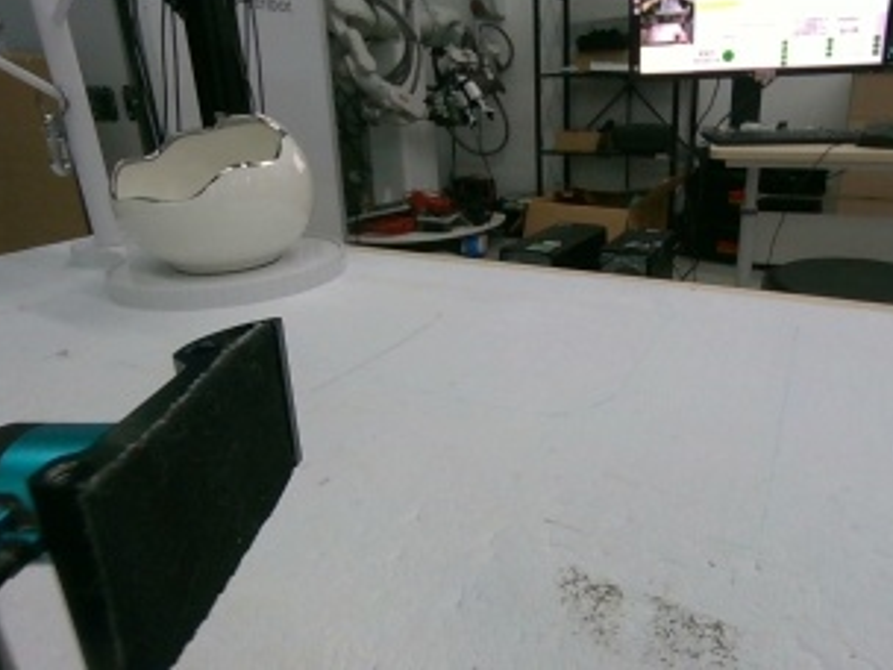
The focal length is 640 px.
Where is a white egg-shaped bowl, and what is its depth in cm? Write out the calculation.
Position in the image: (215, 195)
Edges: (126, 233), (306, 169)
Size in pixels = √((306 − 126)² + (233 − 169)²) = 191 px
True size ≈ 12.5 cm
Distance = focal length × true size / size in pixels = 640 × 12.5 / 191 = 41.9 cm
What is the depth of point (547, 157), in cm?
346.8
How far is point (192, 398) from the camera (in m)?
0.069
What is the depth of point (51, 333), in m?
0.383
